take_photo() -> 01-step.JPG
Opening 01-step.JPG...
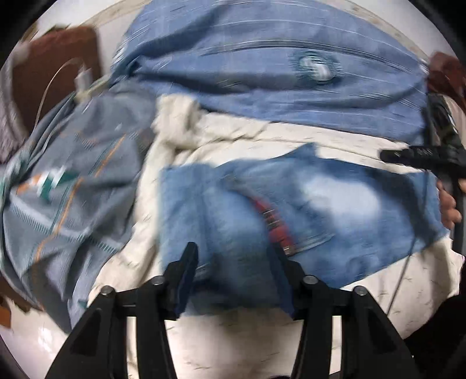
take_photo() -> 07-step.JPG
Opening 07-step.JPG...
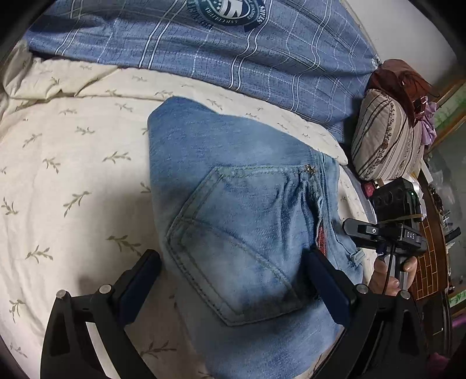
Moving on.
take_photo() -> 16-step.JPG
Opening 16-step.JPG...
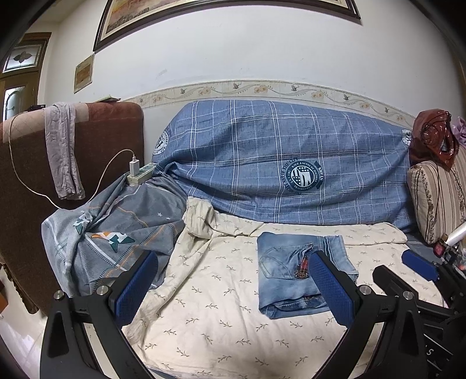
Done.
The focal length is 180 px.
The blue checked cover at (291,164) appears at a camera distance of 60.0 cm.
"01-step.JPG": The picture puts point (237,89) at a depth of 37.0 cm.
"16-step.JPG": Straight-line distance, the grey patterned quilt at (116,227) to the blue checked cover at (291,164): 57.9 cm.
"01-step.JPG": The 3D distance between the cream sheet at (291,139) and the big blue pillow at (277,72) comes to 16.9 cm.
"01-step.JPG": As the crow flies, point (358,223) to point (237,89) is 37.8 cm.
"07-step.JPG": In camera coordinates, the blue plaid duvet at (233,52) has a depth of 22.9 cm.
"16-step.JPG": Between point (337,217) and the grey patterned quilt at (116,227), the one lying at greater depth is point (337,217).
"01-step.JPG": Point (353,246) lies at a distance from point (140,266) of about 26.4 cm.
